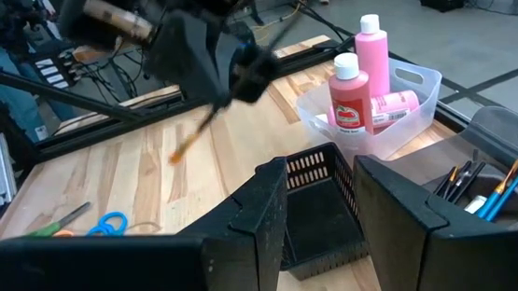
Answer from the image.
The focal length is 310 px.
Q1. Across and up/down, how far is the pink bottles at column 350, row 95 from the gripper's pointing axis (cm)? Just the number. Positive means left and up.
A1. -5.2, -4.0

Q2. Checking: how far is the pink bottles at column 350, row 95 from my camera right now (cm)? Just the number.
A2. 36.0

